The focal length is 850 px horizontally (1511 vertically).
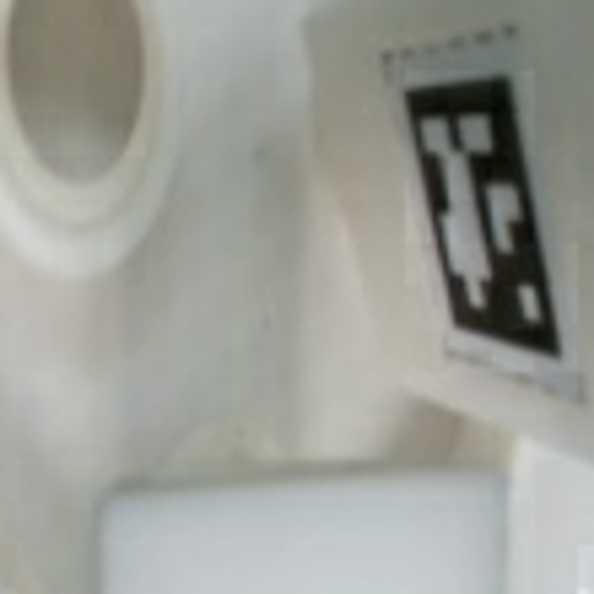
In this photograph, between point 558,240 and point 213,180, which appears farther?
point 213,180

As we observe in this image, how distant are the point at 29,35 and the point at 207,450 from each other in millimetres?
51

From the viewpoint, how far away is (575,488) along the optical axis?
0.15 metres

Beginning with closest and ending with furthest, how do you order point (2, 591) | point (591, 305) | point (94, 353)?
point (591, 305) → point (2, 591) → point (94, 353)

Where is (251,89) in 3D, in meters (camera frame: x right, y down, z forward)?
(-0.008, -0.020, 0.150)

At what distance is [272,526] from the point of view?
2.96 inches

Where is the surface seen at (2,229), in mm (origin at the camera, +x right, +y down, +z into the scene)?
(-49, -6, 141)

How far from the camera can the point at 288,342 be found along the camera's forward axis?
6.14 inches

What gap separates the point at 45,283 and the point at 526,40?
8.6 cm

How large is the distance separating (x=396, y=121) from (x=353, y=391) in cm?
5.0

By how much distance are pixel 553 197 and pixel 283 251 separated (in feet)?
0.22

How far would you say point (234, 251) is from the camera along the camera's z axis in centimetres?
15.2

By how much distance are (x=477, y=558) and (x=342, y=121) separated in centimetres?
5.9

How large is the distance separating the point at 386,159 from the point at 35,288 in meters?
0.06

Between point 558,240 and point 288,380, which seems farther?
point 288,380

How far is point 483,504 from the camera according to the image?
0.253 feet

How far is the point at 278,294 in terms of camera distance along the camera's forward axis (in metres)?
0.15

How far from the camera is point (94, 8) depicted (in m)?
0.14

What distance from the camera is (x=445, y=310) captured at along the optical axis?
0.382ft

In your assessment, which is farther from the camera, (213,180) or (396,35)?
(213,180)

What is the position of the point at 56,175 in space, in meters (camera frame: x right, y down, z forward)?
(-0.041, -0.012, 0.144)

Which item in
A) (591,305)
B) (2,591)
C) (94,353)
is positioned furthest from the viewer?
(94,353)

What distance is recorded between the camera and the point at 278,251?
0.504ft
